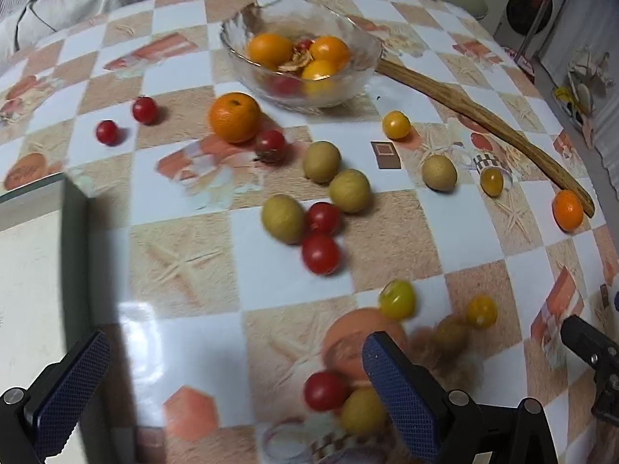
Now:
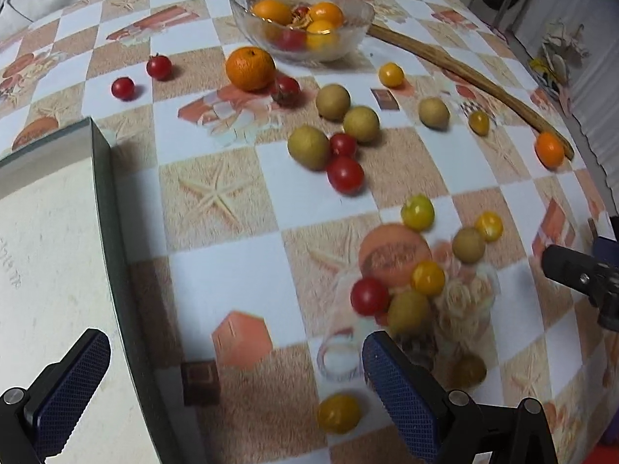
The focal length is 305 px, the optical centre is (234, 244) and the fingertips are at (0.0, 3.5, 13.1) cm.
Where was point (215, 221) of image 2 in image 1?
[177, 293]
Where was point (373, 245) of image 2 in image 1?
[341, 333]
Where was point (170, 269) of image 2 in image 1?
[129, 336]
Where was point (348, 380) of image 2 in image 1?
[292, 463]
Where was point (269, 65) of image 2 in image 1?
[254, 116]
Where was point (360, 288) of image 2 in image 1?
[315, 382]
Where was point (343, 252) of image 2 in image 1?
[306, 339]
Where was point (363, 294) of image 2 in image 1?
[318, 389]
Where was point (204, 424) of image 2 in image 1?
out of view
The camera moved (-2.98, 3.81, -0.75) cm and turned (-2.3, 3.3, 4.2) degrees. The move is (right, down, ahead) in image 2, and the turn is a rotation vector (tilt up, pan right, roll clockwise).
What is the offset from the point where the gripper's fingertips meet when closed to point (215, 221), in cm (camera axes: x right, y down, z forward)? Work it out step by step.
Same point in image 1: (177, 293)
Lens distortion: small
With the camera's turn undone = (177, 293) rotated by (2.3, -3.3, -4.2) degrees = (162, 286)
Parallax in y = 286 − 221 = 65 px
Pixels from centre = 286 − 244 = 42 px
Depth = (focal length × move down − pixels from centre × move ahead) / parallax = (305 × 3.81 − 42 × (-0.75)) / 65 = (1162.05 − (-31.5)) / 65 = 1193.55 / 65 = 18.4 cm
Right of the camera = (x − centre x) × depth / focal length = (215 − 234) × 18.4 / 305 = -1.1 cm
Down from the camera = (y − centre y) × depth / focal length = (221 − 244) × 18.4 / 305 = -1.4 cm
Offset = (right, down, depth) − fingertips = (-1.1, -1.4, 18.4) − (0.0, 3.5, 13.1) = (-1.1, -4.9, 5.3) cm
Between the fingers? no
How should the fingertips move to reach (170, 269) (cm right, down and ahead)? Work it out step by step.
Same point in image 1: (129, 336)
Lens distortion: too large to triangulate
Estimated depth ≈ 17.2 cm
Right of the camera = (x − centre x) × depth / focal length = (170 − 234) × 17.2 / 305 = -3.6 cm
Down from the camera = (y − centre y) × depth / focal length = (269 − 244) × 17.2 / 305 = 1.4 cm
Offset = (right, down, depth) − fingertips = (-3.6, 1.4, 17.2) − (0.0, 3.5, 13.1) = (-3.6, -2.1, 4.1) cm
Between the fingers? no
